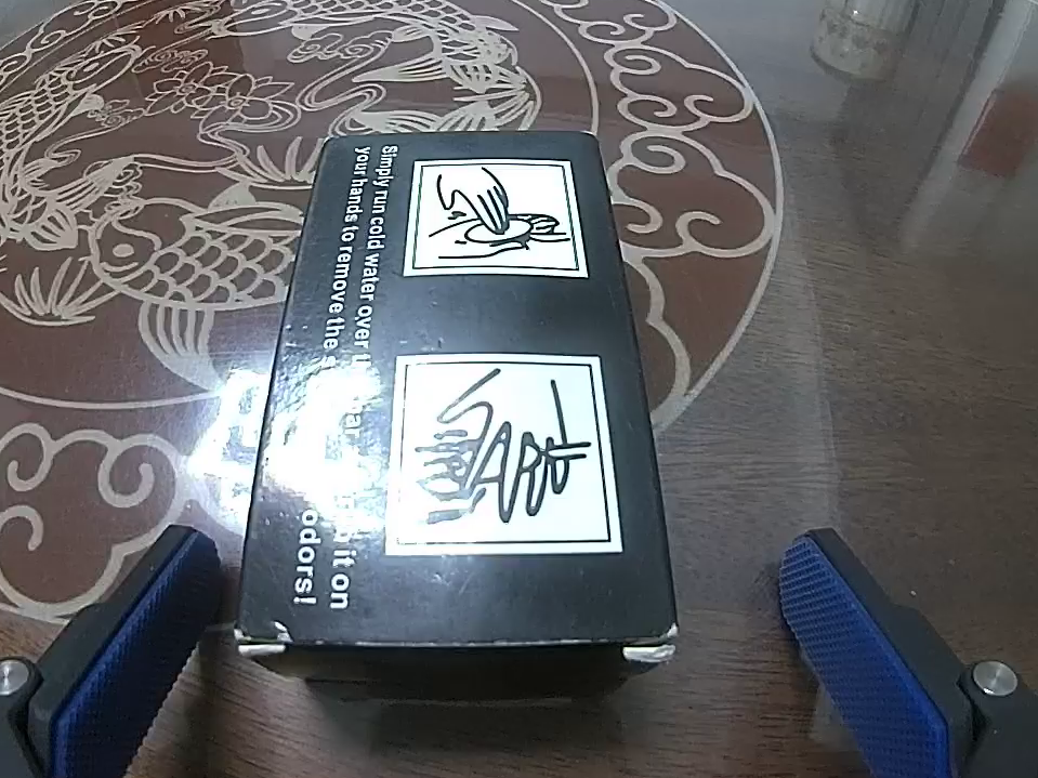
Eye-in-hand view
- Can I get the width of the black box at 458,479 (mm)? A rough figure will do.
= 56
